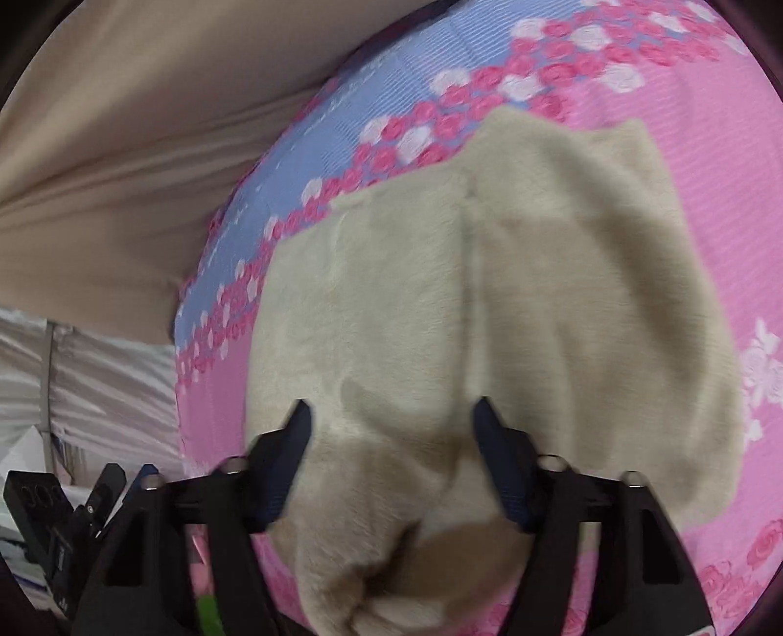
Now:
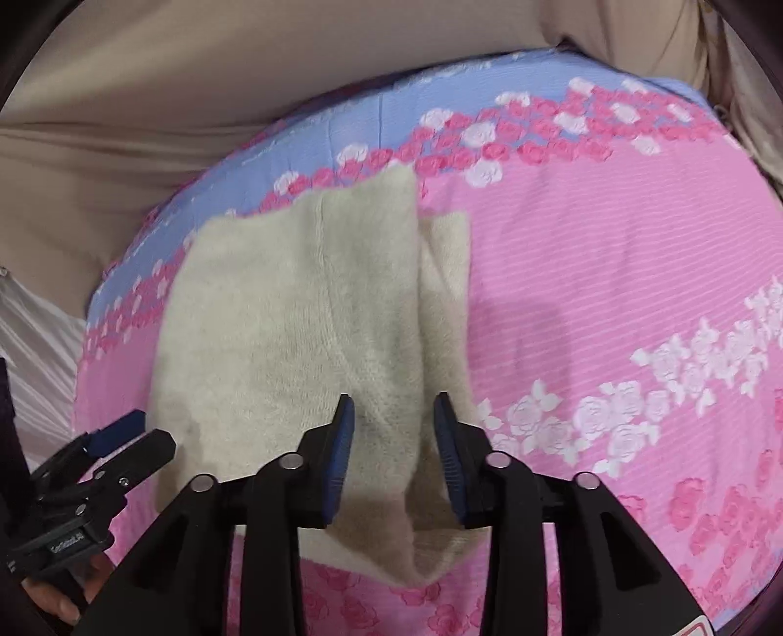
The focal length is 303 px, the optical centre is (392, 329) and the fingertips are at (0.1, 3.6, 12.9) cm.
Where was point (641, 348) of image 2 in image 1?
out of view
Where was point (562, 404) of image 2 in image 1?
[779, 345]
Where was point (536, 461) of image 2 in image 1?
[763, 414]
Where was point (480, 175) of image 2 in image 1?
[620, 81]
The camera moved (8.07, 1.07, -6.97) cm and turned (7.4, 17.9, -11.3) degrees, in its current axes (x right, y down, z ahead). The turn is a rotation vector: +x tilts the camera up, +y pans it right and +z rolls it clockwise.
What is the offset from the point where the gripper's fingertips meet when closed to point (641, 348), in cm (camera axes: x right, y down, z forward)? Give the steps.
Same point in image 1: out of view, so can't triangulate
Estimated depth ≈ 17.7 cm
Right of the camera ≈ 19.5 cm
Down from the camera ≈ 1.5 cm
Offset = (right, down, depth) - fingertips = (19.5, 1.5, 17.7) - (0.1, 3.6, 12.9) = (19.4, -2.1, 4.8) cm
Between the fingers? no
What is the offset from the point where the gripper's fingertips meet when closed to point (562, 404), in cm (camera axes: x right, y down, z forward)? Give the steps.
Same point in image 1: (779, 345)
Lens distortion: too large to triangulate
Estimated depth ≈ 19.5 cm
Right of the camera ≈ 12.7 cm
Down from the camera ≈ 5.6 cm
Offset = (right, down, depth) - fingertips = (12.7, 5.6, 19.5) - (0.1, 3.6, 12.9) = (12.6, 2.0, 6.6) cm
Between the fingers? no
